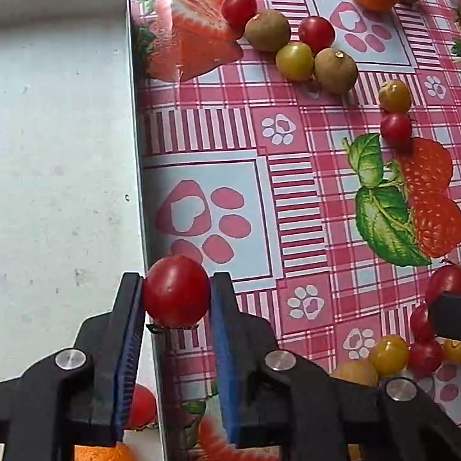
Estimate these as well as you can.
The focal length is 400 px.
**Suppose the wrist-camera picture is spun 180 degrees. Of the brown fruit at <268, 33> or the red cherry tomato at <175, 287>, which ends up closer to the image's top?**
the red cherry tomato

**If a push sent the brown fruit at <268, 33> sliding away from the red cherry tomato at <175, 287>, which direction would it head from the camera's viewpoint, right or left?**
right

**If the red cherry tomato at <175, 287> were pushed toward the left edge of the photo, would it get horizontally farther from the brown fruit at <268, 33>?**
yes

